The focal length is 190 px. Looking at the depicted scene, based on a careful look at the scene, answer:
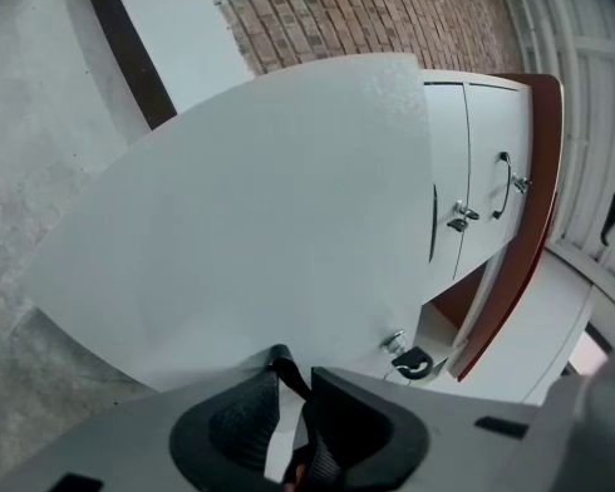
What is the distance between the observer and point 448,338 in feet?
2.065

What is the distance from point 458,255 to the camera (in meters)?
0.274

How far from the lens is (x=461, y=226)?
0.636 ft

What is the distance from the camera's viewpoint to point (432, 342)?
2.124 feet

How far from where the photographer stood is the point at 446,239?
0.793 ft

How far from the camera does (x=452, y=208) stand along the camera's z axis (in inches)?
8.68

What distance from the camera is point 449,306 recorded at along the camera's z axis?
2.177 ft

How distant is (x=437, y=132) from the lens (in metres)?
0.168
